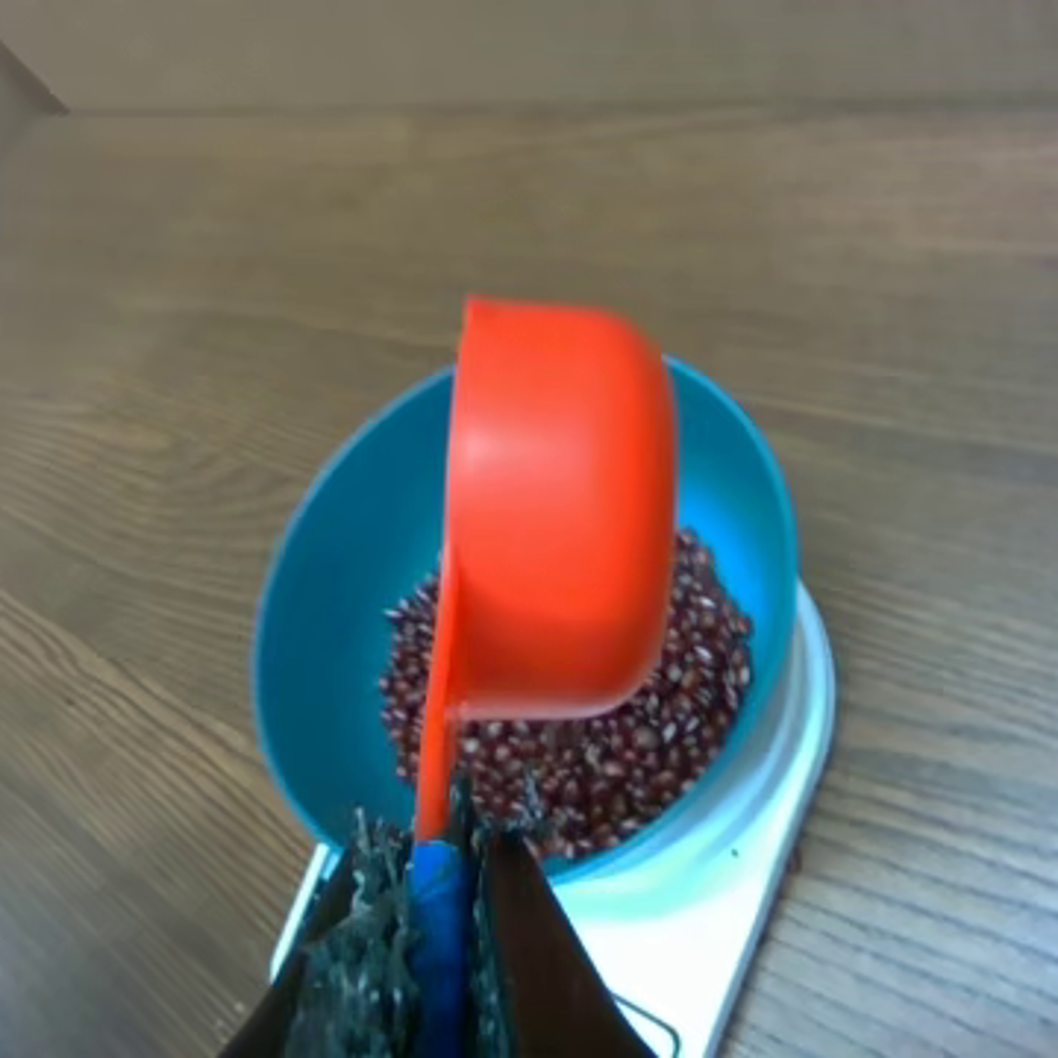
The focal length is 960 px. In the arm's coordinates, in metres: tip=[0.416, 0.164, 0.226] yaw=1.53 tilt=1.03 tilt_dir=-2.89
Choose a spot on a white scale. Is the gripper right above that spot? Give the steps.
White scale: pixel (671, 912)
Going straight down, the gripper lands at: (811, 1019)
Error right in the image ≈ -0.033 m
Error up in the image ≈ 0.028 m
Image right, in the arm's axes = (cos(yaw), sin(yaw)) = (cos(1.53), sin(1.53)) = (0.041, 0.999)
Image up, in the arm's axes = (-sin(yaw), cos(yaw)) = (-0.999, 0.041)
Move = error right * image right + error up * image up = -0.033 * (0.041, 0.999) + 0.028 * (-0.999, 0.041) = (-0.029, -0.032) m
Goal = tip + move = (0.416, 0.164) + (-0.029, -0.032) = (0.387, 0.132) m
Distance to move = sqrt((-0.029)^2 + (-0.032)^2) = 0.043 m
Lined up (within 0.02 m)? 0.043 >= 0.02, so no
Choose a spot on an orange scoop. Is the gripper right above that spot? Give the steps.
Orange scoop: pixel (601, 583)
Going straight down, the gripper lands at: (811, 1019)
Error right in the image ≈ 0.015 m, ignoring height (the point only appears left of the landing spot because of the viewpoint)
Error up in the image ≈ 0.032 m
Image right, in the arm's axes = (cos(yaw), sin(yaw)) = (cos(1.53), sin(1.53)) = (0.041, 0.999)
Image up, in the arm's axes = (-sin(yaw), cos(yaw)) = (-0.999, 0.041)
Move = error right * image right + error up * image up = 0.015 * (0.041, 0.999) + 0.032 * (-0.999, 0.041) = (-0.031, 0.016) m
Goal = tip + move = (0.416, 0.164) + (-0.031, 0.016) = (0.385, 0.180) m
Distance to move = sqrt((-0.031)^2 + 0.016^2) = 0.035 m
Lined up (within 0.02 m)? 0.035 >= 0.02, so no
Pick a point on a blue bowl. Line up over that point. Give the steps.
Blue bowl: pixel (360, 553)
Going straight down, the gripper lands at: (811, 1019)
Error right in the image ≈ -0.119 m
Error up in the image ≈ 0.144 m
Image right, in the arm's axes = (cos(yaw), sin(yaw)) = (cos(1.53), sin(1.53)) = (0.041, 0.999)
Image up, in the arm's axes = (-sin(yaw), cos(yaw)) = (-0.999, 0.041)
Move = error right * image right + error up * image up = -0.119 * (0.041, 0.999) + 0.144 * (-0.999, 0.041) = (-0.149, -0.113) m
Goal = tip + move = (0.416, 0.164) + (-0.149, -0.113) = (0.267, 0.051) m
Distance to move = sqrt((-0.149)^2 + (-0.113)^2) = 0.187 m
Already lined up (within 0.02 m)? 0.187 >= 0.02, so no
